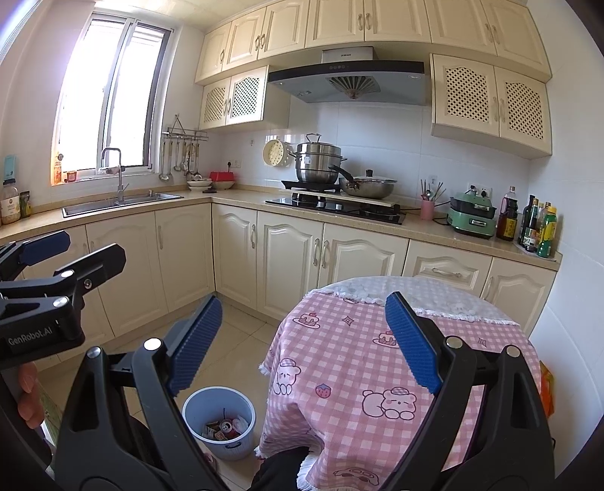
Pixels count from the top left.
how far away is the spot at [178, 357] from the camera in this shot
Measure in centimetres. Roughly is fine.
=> Approx. 7 cm.
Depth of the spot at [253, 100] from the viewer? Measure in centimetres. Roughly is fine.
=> Approx. 145 cm.
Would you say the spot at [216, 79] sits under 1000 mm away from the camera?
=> No.
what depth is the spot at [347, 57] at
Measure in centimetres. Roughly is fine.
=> Approx. 102 cm.
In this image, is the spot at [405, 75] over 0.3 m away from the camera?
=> Yes.
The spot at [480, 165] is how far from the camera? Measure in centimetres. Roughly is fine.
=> Approx. 109 cm.
